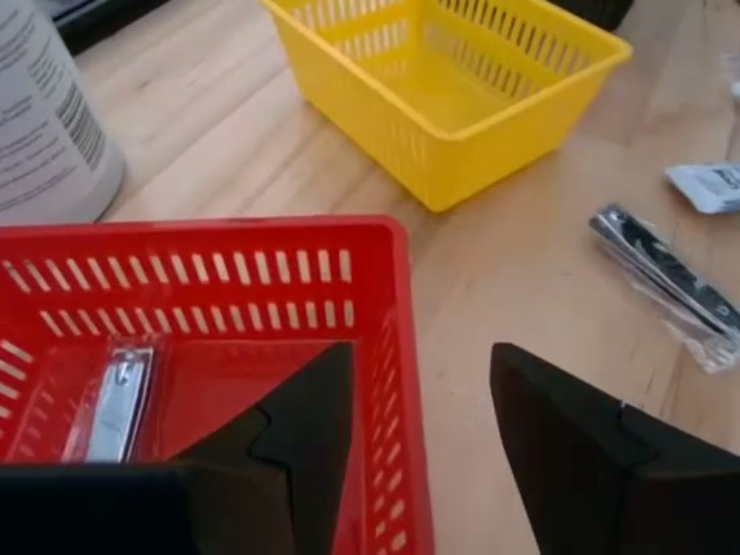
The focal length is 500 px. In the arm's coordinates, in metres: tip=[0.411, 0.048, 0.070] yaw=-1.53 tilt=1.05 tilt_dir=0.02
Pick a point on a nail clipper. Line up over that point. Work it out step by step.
Nail clipper: at (114, 409)
Where the gripper would land: (420, 405)
Gap right in the picture: about -0.098 m
Gap up in the picture: about 0.019 m
Picture right, in the arm's axes = (cos(yaw), sin(yaw)) = (cos(-1.53), sin(-1.53)) = (0.041, -0.999)
Picture up, in the arm's axes = (-sin(yaw), cos(yaw)) = (0.999, 0.041)
Move = gap right * picture right + gap up * picture up = -0.098 * (0.041, -0.999) + 0.019 * (0.999, 0.041) = (0.015, 0.099) m
Goal = tip + move = (0.411, 0.048) + (0.015, 0.099) = (0.426, 0.147) m
Distance to move = sqrt(0.015^2 + 0.099^2) = 0.100 m
Lined up before the move (within 0.02 m)? 0.100 >= 0.02, so no
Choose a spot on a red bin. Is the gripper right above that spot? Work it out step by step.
Red bin: at (191, 309)
Where the gripper would land: (420, 405)
Gap right in the picture: about -0.077 m
Gap up in the picture: about 0.052 m
Picture right, in the arm's axes = (cos(yaw), sin(yaw)) = (cos(-1.53), sin(-1.53)) = (0.041, -0.999)
Picture up, in the arm's axes = (-sin(yaw), cos(yaw)) = (0.999, 0.041)
Move = gap right * picture right + gap up * picture up = -0.077 * (0.041, -0.999) + 0.052 * (0.999, 0.041) = (0.049, 0.079) m
Goal = tip + move = (0.411, 0.048) + (0.049, 0.079) = (0.460, 0.127) m
Distance to move = sqrt(0.049^2 + 0.079^2) = 0.093 m
Lined up (within 0.02 m)? 0.093 >= 0.02, so no
